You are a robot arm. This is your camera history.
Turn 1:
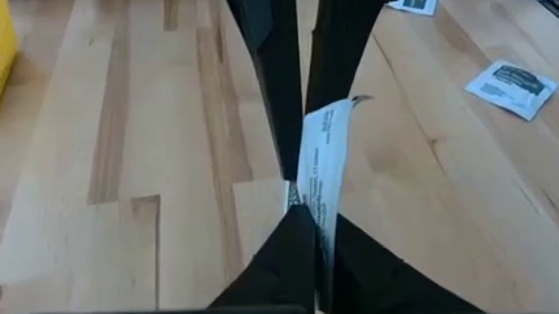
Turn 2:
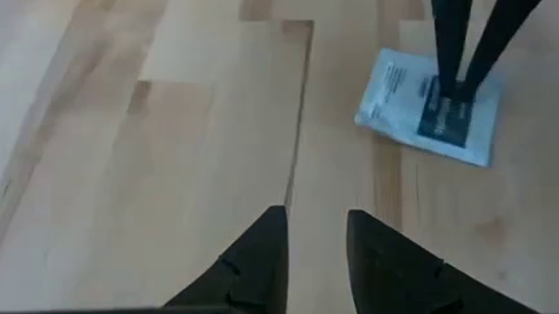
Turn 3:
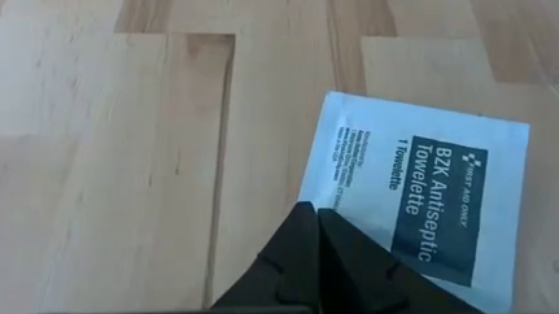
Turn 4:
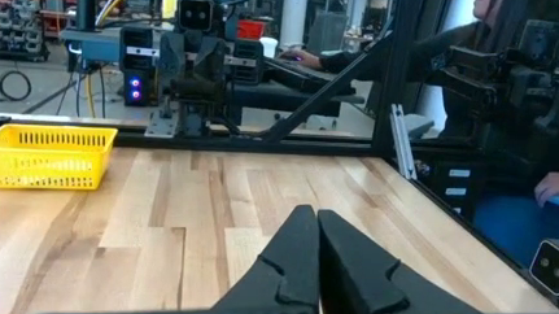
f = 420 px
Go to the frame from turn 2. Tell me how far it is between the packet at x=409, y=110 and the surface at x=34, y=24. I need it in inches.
8.8
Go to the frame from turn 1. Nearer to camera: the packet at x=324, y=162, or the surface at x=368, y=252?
surface at x=368, y=252
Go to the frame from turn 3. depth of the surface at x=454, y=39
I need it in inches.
4.9
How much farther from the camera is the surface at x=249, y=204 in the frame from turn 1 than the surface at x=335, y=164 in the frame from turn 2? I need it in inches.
2.8
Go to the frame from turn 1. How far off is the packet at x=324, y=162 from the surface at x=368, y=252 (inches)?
1.1
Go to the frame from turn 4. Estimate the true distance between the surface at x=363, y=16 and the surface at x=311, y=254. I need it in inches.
117.7
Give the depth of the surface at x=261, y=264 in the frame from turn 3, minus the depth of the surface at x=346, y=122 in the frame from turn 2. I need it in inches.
-4.4
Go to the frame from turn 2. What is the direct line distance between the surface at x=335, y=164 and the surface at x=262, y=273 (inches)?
4.3
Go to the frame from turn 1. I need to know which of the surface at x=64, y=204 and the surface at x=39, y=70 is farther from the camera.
surface at x=39, y=70
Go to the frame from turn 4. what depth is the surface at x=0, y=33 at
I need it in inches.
131.9
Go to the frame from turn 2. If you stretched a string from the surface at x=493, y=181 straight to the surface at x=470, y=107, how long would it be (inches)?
1.4
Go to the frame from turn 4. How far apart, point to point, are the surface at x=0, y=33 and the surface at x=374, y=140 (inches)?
147.6
